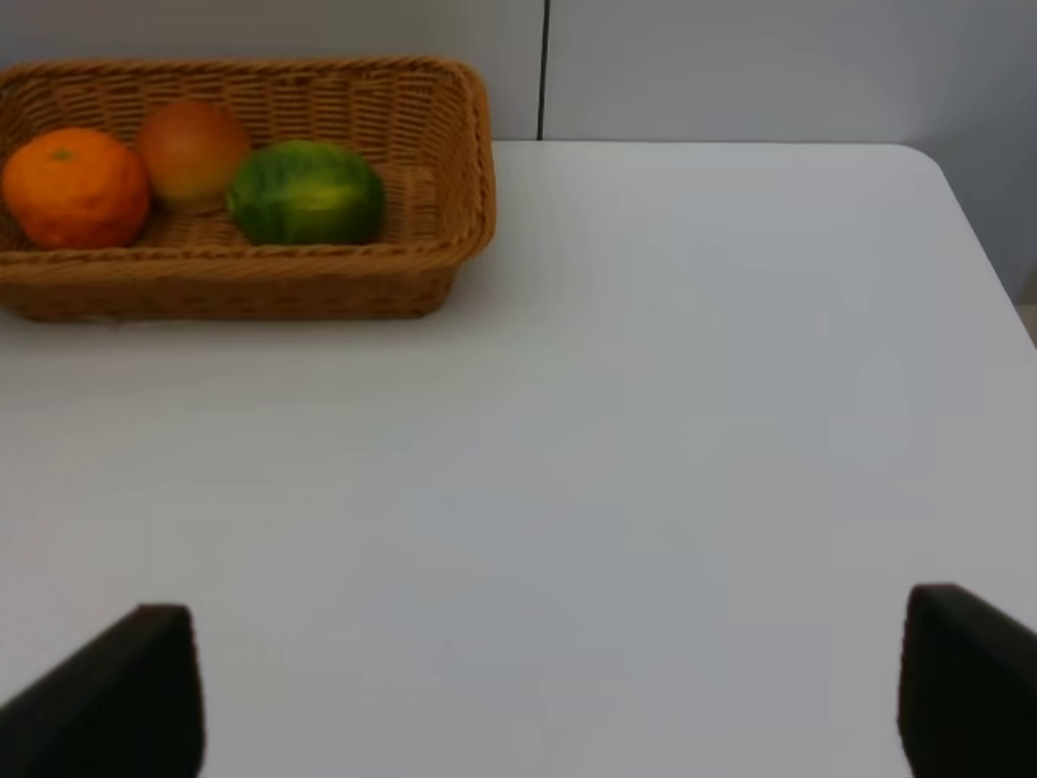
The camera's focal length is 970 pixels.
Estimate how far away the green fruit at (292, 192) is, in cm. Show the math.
True size ≈ 8.4 cm
Edges: (227, 192), (383, 192)
Size in pixels = 383 - 227 = 156 px
Depth = focal length × true size / size in pixels = 970 × 8.4 / 156 = 52.2 cm
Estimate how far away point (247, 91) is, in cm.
61.7
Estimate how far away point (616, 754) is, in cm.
37.8
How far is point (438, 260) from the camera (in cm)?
48.3
